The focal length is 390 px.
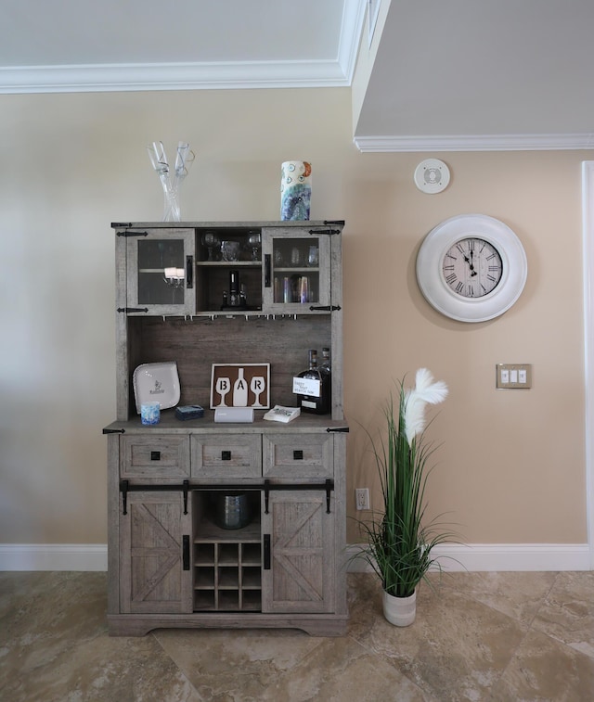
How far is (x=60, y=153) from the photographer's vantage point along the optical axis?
2.21m

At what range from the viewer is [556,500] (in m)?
2.23

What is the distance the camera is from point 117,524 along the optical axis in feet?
5.74

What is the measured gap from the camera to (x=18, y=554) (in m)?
2.24

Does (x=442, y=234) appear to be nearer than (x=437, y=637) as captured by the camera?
No

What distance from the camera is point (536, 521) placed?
223cm

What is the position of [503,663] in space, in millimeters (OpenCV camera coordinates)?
(846, 1282, 1617)

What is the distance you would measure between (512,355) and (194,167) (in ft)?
6.81

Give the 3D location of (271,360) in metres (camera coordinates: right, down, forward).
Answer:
(-0.14, 0.05, 2.18)

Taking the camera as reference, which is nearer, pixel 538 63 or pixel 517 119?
pixel 538 63

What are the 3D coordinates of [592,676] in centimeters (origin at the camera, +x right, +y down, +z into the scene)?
(117, 129, 156)

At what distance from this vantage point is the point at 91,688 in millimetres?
1517

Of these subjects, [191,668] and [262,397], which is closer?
[191,668]

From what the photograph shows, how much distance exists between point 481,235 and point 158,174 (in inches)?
70.5

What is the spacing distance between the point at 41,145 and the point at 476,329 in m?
2.65

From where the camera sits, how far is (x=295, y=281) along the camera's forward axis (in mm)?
1886

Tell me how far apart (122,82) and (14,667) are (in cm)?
284

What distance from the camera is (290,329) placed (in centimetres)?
217

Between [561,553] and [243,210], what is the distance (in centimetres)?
262

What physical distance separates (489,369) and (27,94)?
301cm

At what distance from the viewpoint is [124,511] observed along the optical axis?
5.74 ft
